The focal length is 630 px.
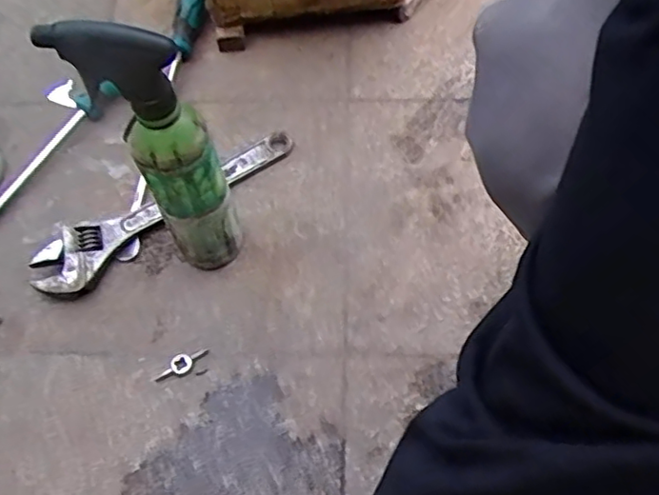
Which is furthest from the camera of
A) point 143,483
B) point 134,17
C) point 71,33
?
point 134,17

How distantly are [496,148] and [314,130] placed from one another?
16.90 inches

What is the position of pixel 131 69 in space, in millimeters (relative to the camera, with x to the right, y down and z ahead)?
(-128, -115, 409)

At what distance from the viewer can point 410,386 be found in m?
0.55

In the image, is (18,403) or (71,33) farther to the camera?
(18,403)

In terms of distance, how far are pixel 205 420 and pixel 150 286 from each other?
0.462ft

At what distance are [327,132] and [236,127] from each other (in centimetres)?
9.9

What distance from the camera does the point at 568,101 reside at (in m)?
0.24

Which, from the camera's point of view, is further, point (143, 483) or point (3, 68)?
point (3, 68)

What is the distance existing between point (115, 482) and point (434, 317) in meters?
0.31

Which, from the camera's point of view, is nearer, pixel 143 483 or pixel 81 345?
pixel 143 483

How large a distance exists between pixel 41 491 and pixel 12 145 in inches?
15.44

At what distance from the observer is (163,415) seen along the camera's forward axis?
543 mm

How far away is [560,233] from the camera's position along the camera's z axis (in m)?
0.20

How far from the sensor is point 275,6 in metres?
0.71

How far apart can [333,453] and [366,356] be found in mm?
89

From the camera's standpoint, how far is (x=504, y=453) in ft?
0.68

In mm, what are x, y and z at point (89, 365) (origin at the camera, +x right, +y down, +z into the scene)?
(-214, 105, 564)

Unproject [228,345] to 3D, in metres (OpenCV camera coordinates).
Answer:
(-0.092, 0.088, 0.572)

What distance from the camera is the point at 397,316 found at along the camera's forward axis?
58.2 cm

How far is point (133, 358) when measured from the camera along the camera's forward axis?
0.57 m

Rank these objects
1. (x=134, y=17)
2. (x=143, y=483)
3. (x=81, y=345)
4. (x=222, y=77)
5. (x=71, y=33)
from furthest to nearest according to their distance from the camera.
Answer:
(x=134, y=17) > (x=222, y=77) > (x=81, y=345) > (x=143, y=483) > (x=71, y=33)

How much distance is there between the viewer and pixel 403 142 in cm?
67.8
